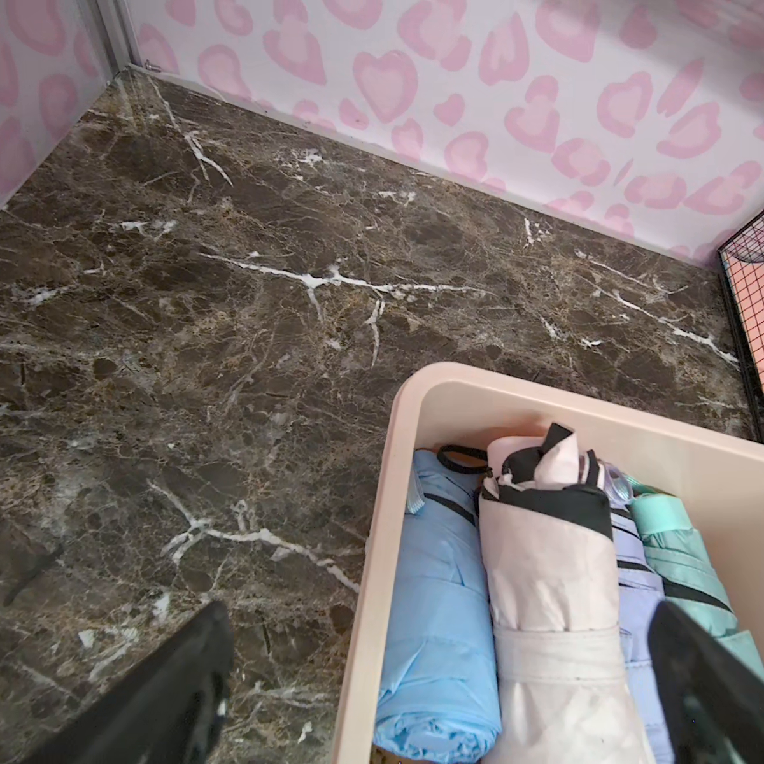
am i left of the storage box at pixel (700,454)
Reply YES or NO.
YES

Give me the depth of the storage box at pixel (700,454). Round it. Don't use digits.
Twenty-eight centimetres

